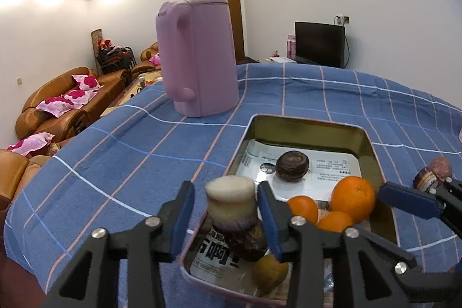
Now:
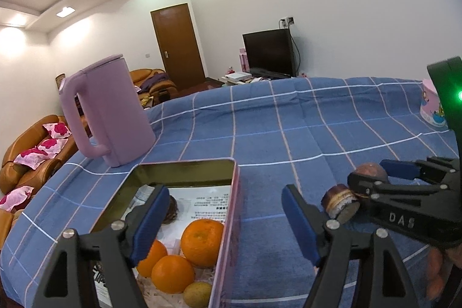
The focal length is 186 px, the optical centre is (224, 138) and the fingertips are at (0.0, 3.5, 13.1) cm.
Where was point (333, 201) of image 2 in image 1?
[425, 178]
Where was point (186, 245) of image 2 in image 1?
[344, 198]
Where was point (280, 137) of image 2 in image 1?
[367, 123]
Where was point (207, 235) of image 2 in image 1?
[366, 190]
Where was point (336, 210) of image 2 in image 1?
[427, 185]
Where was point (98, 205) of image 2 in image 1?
[183, 155]
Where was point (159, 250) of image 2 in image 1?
[316, 208]
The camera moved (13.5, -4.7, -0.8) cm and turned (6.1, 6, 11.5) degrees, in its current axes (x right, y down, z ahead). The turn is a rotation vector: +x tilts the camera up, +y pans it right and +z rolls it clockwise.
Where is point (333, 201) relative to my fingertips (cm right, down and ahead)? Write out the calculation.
Same point in image 1: (425, 178)
Lens distortion: too large to triangulate
Estimated depth ≈ 15.0 cm
Right of the camera ≈ 10.5 cm
Down from the camera ≈ 6.0 cm
From the fingertips = (right, down, depth) - fingertips = (10.5, 6.0, 15.0) - (0.0, 3.5, 13.1) = (10.5, 2.5, 1.9) cm
Would closing now pinch that exact spot? no
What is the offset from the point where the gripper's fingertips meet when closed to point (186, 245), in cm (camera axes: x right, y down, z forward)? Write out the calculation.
Same point in image 1: (344, 198)
Lens distortion: too large to triangulate
Estimated depth ≈ 13.9 cm
Right of the camera ≈ -3.3 cm
Down from the camera ≈ 9.2 cm
From the fingertips = (right, down, depth) - fingertips = (-3.3, 9.2, 13.9) - (0.0, 3.5, 13.1) = (-3.3, 5.7, 0.8) cm
Would closing now pinch that exact spot? no
